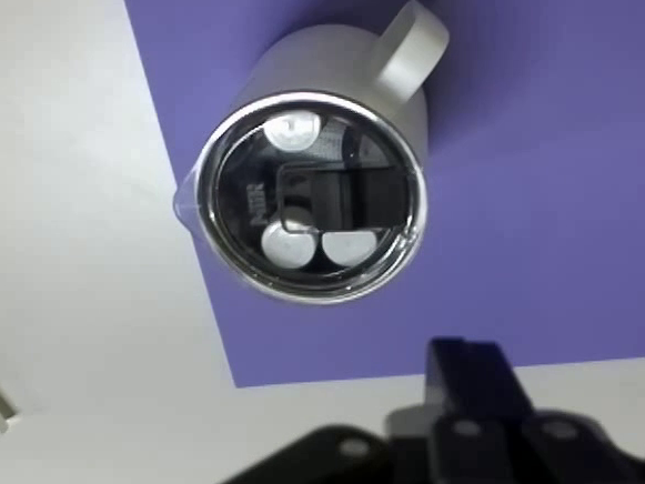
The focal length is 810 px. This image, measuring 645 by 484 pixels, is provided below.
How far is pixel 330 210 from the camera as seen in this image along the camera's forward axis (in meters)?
0.301

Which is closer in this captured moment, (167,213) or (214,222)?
(214,222)

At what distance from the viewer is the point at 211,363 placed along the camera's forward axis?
0.460 metres

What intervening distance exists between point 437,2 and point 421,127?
0.061 m

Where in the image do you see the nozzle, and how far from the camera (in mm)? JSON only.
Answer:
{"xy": [368, 199], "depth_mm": 297}

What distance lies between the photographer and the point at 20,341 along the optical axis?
0.468 meters

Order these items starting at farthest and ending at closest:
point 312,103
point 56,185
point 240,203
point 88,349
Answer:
point 88,349
point 56,185
point 240,203
point 312,103

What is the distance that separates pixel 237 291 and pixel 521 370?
0.160 m

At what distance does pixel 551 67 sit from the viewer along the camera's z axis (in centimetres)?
36.2

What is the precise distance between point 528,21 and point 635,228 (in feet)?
0.373

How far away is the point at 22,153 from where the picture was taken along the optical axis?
1.350 feet

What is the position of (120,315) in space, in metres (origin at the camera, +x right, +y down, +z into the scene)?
(-0.113, 0.041, 0.452)

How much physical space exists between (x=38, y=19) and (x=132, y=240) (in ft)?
0.379

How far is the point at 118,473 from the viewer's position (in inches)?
20.09

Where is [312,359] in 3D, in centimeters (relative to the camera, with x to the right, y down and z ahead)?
(-0.6, 6.5, 44.9)

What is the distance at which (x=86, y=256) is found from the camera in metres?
0.436

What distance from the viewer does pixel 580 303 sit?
0.414m

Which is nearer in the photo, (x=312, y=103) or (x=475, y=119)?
(x=312, y=103)
